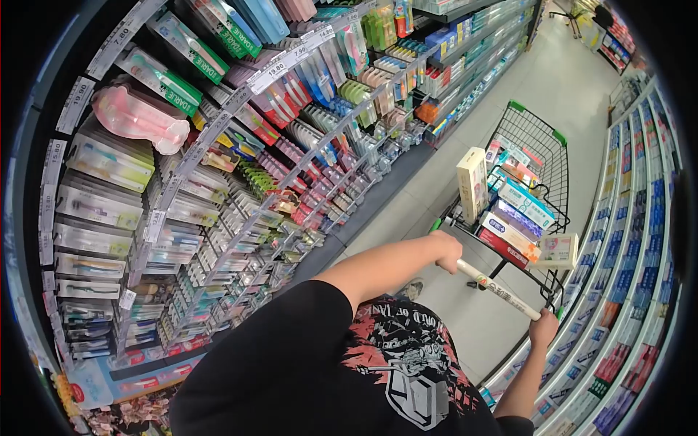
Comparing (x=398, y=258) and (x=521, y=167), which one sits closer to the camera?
(x=398, y=258)

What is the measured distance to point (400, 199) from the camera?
4.622 ft

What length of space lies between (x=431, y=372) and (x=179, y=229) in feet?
2.323

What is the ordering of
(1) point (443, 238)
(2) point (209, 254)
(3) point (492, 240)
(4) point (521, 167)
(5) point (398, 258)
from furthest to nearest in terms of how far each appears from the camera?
(4) point (521, 167) > (2) point (209, 254) > (3) point (492, 240) > (1) point (443, 238) > (5) point (398, 258)

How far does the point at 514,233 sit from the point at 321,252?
996 mm

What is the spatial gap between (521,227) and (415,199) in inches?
34.68

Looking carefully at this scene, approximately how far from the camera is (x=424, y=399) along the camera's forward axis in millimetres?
208

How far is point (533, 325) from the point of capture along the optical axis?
1.321ft

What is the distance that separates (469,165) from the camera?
531 millimetres

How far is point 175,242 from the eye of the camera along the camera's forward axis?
507mm

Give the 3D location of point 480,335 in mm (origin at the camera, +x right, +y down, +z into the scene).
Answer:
(865, 713, 1140)

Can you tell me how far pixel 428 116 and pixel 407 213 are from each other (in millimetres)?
606

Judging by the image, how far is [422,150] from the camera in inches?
52.33

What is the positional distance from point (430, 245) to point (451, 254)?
76 millimetres

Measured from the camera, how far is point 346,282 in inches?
12.89

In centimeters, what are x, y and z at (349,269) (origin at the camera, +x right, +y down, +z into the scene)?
(0.3, 6.6, 33.9)

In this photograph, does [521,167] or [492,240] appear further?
[521,167]

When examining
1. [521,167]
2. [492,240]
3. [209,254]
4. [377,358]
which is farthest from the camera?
[521,167]

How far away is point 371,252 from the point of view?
367mm

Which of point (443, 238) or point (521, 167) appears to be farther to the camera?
point (521, 167)

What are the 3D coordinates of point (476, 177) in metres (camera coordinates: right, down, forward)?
(0.372, -0.142, 0.562)

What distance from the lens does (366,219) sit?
1387mm

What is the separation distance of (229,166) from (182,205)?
0.194m
